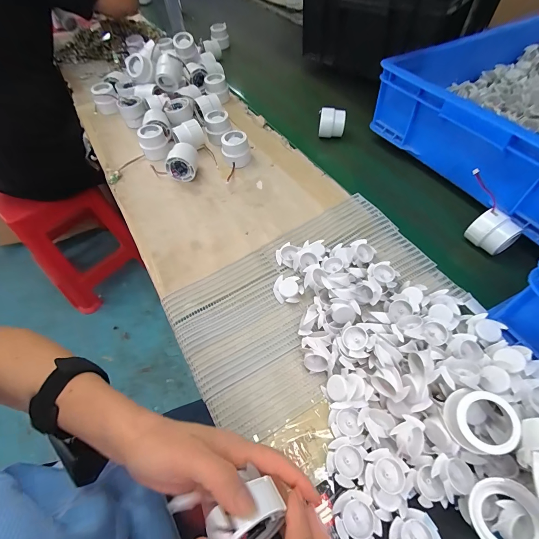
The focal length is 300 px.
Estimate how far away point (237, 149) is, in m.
0.551
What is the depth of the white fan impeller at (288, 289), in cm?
41.2
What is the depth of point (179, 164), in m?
0.537
